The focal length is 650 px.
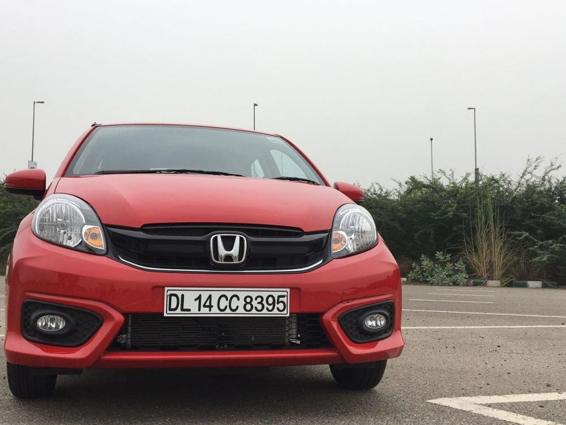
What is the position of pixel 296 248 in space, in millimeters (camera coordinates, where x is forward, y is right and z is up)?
(2768, 57, -154)

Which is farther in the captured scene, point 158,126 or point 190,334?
point 158,126

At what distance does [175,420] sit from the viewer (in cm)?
265

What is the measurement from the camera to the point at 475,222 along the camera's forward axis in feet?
58.7

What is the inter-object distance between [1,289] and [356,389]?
9927 millimetres

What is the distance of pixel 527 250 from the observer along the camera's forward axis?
17.4 meters

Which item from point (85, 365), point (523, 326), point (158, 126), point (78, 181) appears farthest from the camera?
point (523, 326)

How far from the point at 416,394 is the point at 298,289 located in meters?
1.03

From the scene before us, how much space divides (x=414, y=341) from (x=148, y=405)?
2.89m

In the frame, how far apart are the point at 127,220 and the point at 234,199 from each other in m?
0.49

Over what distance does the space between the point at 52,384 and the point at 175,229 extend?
999mm

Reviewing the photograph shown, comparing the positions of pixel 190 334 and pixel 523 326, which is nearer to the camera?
pixel 190 334

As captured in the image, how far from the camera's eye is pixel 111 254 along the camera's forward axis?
2.62 metres

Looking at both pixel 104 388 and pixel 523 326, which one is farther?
pixel 523 326

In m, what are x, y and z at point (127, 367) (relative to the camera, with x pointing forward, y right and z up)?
(2.59, -0.62, -0.62)

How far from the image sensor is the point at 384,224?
19.7m

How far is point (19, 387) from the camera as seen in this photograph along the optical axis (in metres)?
2.90

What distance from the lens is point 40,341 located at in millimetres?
2588

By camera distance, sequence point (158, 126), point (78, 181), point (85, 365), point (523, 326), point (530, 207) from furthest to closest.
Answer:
point (530, 207) > point (523, 326) > point (158, 126) > point (78, 181) > point (85, 365)

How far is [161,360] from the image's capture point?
101 inches

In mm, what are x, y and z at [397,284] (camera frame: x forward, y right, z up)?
(3006, 529, -332)

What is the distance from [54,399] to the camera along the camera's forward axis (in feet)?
9.75

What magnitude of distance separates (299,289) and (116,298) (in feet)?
2.41
